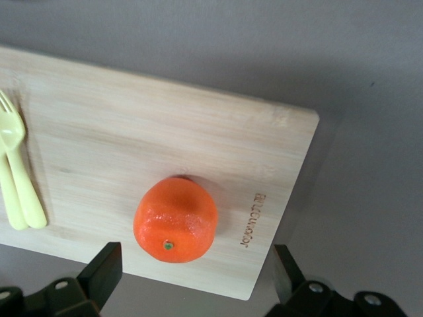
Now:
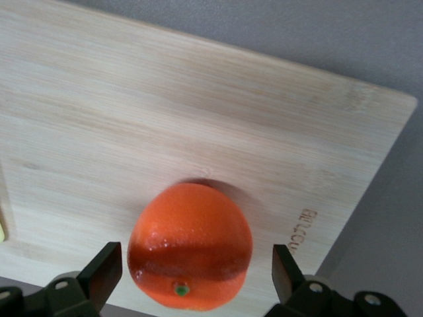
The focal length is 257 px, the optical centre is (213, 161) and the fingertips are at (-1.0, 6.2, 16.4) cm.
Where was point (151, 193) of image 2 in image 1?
[148, 186]
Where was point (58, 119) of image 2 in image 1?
[83, 138]
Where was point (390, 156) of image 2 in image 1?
[310, 154]
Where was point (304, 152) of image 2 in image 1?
[250, 154]
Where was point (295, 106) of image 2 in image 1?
[239, 123]
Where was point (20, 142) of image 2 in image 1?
[57, 154]
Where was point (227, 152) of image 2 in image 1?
[198, 155]
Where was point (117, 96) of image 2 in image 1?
[122, 121]
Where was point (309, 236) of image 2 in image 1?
[263, 213]
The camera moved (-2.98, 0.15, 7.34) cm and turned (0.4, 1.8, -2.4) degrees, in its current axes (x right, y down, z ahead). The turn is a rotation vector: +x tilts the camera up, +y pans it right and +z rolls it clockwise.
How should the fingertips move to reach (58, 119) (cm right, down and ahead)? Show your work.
In image 1: (83, 138)
Lens distortion: small
Without the rotation = (83, 138) rotated by (-0.4, -1.8, 2.4) degrees = (74, 134)
Disparity in x = 74 - 58 = 16 px
Pixels from centre = 74 - 213 = -139 px
Depth = (focal length · move right - pixels from centre · move ahead) / disparity = (257 · (-2.98) - (-139) · 7.34) / 16 = (-765.86 - (-1020.26)) / 16 = 254.4 / 16 = 15.9 cm
Right of the camera = (x - centre x) · depth / focal length = (58 - 213) · 15.9 / 257 = -9.6 cm
Down from the camera = (y - centre y) · depth / focal length = (119 - 161) · 15.9 / 257 = -2.6 cm
From the fingertips = (right, down, depth) - fingertips = (-9.6, -2.6, 15.9) - (-1.0, 6.2, 16.4) = (-8.6, -8.8, -0.5) cm
Between the fingers? no
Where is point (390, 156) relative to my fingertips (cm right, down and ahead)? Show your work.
In image 1: (310, 154)
Lens distortion: small
Without the rotation = (310, 154) rotated by (-0.4, -1.8, 2.4) degrees = (301, 160)
Disparity in x = 301 - 390 = -89 px
Pixels from centre = 301 - 213 = 88 px
Depth = (focal length · move right - pixels from centre · move ahead) / disparity = (257 · (-2.98) - 88 · 7.34) / (-89) = (-765.86 - 645.92) / (-89) = -1411.78 / (-89) = 15.9 cm
Right of the camera = (x - centre x) · depth / focal length = (390 - 213) · 15.9 / 257 = 11.0 cm
Down from the camera = (y - centre y) · depth / focal length = (156 - 161) · 15.9 / 257 = -0.3 cm
From the fingertips = (right, down, depth) - fingertips = (11.0, -0.3, 15.9) - (-1.0, 6.2, 16.4) = (12.0, -6.5, -0.5) cm
Between the fingers? no
